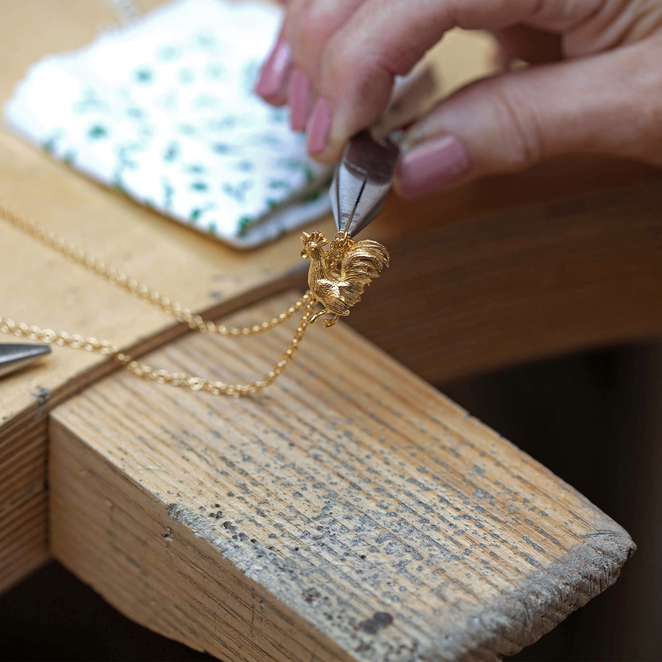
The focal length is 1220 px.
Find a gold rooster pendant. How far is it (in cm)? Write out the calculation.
Location: (340, 271)
Endpoints: (312, 323), (355, 242)
Span in pixels = √((355 - 312)² + (323 - 242)²) = 92 px
Physical span ≈ 1.7 cm
Depth = focal length × physical span / span in pixels = 1220 × 1.7 / 92 = 22.5 cm
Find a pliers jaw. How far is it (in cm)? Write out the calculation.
Location: (362, 181)
Endpoints: (344, 231), (376, 141)
Span in pixels = √((376 - 344)² + (231 - 141)²) = 96 px
Physical span ≈ 1.9 cm
Depth = focal length × physical span / span in pixels = 1220 × 1.9 / 96 = 24.1 cm
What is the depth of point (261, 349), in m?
0.257
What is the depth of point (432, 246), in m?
0.287
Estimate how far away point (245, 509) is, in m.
0.217
